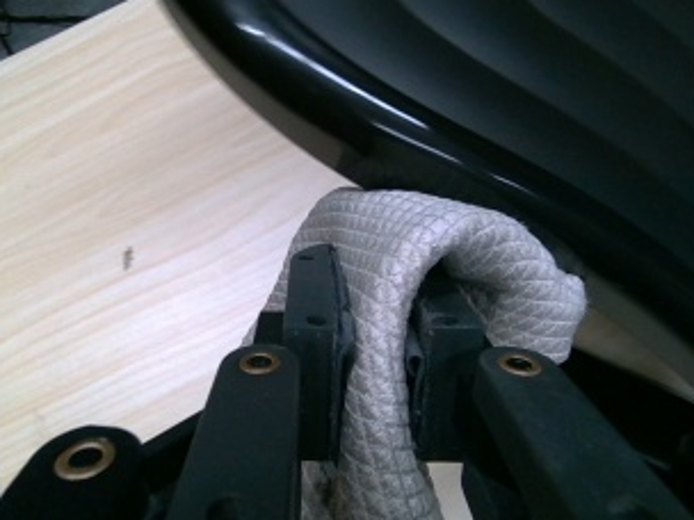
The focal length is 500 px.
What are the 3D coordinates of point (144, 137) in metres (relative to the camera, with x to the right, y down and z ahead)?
(-0.141, -0.085, 0.335)

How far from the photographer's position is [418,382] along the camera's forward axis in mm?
82

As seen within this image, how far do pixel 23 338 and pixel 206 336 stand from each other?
0.116 m

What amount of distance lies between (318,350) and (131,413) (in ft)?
0.764

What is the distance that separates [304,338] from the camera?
0.254ft

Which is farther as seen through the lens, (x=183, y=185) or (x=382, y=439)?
(x=183, y=185)

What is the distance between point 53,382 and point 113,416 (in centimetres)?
4.5

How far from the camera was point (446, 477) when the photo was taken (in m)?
0.245

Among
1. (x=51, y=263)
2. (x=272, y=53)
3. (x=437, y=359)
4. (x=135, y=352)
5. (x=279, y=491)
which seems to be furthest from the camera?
(x=51, y=263)

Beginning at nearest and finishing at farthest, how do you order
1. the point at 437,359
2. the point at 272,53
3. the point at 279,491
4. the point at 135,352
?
the point at 279,491 < the point at 437,359 < the point at 272,53 < the point at 135,352

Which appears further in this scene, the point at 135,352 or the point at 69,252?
the point at 69,252

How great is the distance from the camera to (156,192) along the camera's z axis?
0.318 metres

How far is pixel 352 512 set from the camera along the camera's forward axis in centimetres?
8.1

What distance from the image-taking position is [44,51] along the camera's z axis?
37.5 cm

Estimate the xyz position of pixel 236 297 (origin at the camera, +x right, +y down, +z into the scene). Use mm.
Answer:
(-66, 22, 287)

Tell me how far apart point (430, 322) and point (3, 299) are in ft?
1.040

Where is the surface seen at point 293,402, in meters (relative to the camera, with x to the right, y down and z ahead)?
(-0.007, 0.018, 0.063)

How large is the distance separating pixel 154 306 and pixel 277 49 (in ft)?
0.729

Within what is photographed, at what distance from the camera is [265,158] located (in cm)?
32.1

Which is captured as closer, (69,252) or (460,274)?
(460,274)

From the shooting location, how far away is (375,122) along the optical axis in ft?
0.360

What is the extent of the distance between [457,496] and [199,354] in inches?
6.06

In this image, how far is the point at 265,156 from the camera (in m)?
0.322
